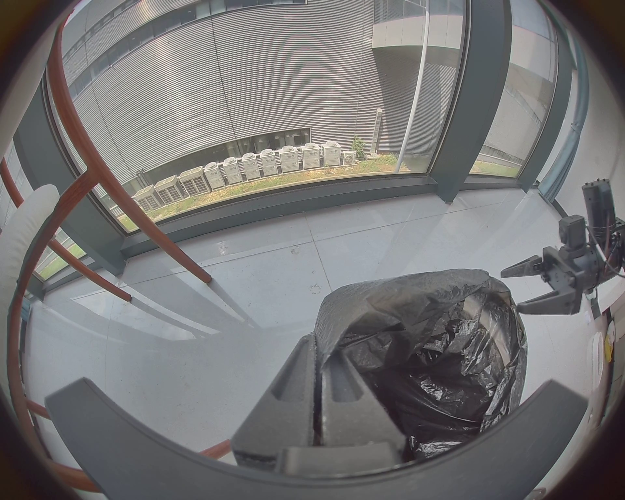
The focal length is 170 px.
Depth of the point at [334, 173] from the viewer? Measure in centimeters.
The point at [334, 173] lies at roughly 61.1 cm from the camera.
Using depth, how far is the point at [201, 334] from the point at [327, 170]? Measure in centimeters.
The Euclidean distance from the point at [201, 334] to the point at [327, 170] measures 65.7 cm.
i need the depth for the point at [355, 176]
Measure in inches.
Looking through the camera, the point at [355, 176] is about 25.2 in away.
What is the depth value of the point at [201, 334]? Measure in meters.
The range from the camera to the point at [201, 334] is 0.354 m.
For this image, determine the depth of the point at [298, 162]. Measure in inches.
The camera sees the point at [298, 162] at a depth of 21.4 in.
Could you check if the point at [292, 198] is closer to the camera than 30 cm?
no
